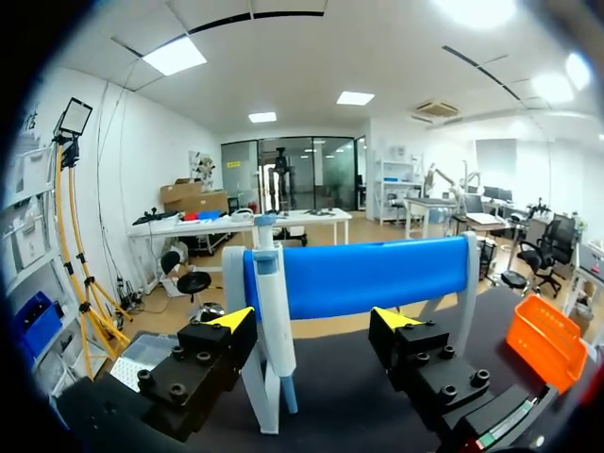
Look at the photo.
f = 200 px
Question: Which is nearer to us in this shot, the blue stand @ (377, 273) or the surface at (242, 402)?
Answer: the blue stand @ (377, 273)

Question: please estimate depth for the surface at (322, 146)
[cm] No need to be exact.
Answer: 534 centimeters

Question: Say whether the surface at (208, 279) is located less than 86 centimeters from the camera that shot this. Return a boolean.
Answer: false

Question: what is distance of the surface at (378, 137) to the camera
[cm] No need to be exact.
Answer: 413 centimeters

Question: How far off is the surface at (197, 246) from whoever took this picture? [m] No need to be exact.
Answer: 2.71 meters

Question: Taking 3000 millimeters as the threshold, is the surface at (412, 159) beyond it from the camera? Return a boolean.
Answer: true

